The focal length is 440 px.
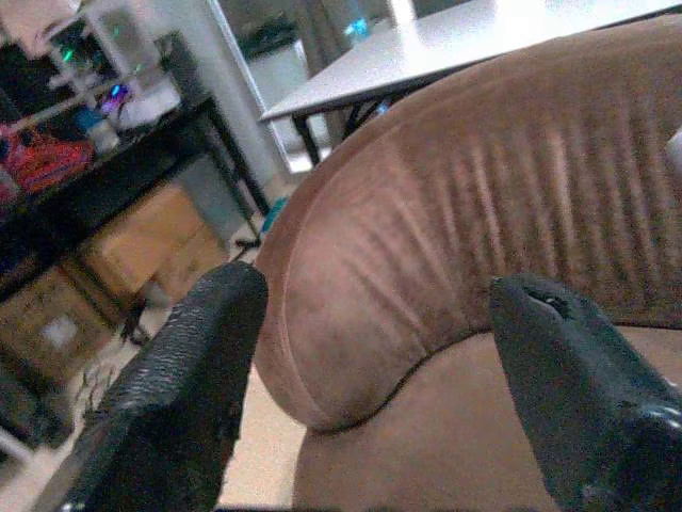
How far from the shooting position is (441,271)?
0.641 m

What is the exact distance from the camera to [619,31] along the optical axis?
1.825 feet

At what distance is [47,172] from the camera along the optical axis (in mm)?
1331

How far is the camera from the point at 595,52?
552mm

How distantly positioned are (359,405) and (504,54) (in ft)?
1.824

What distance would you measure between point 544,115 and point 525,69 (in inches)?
2.93

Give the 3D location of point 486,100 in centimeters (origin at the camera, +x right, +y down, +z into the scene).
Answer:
(19.7, -21.7, 60.1)

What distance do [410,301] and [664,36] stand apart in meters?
0.451

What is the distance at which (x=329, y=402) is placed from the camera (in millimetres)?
579

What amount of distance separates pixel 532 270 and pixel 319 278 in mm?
299

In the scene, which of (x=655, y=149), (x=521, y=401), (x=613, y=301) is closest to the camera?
(x=521, y=401)

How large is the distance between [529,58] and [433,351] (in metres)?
0.447

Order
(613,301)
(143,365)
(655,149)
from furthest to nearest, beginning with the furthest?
(613,301), (655,149), (143,365)

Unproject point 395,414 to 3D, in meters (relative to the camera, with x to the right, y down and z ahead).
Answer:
(0.073, 0.225, 0.621)

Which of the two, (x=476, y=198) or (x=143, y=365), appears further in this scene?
(x=476, y=198)

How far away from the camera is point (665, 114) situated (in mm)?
504

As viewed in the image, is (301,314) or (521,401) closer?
(521,401)

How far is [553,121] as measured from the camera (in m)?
0.564

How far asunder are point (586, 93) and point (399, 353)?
427mm

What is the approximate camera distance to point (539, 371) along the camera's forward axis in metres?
0.079

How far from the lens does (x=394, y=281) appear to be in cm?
62.5

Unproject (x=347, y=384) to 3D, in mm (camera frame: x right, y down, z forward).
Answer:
(4, 173, 591)

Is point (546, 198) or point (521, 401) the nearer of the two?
point (521, 401)
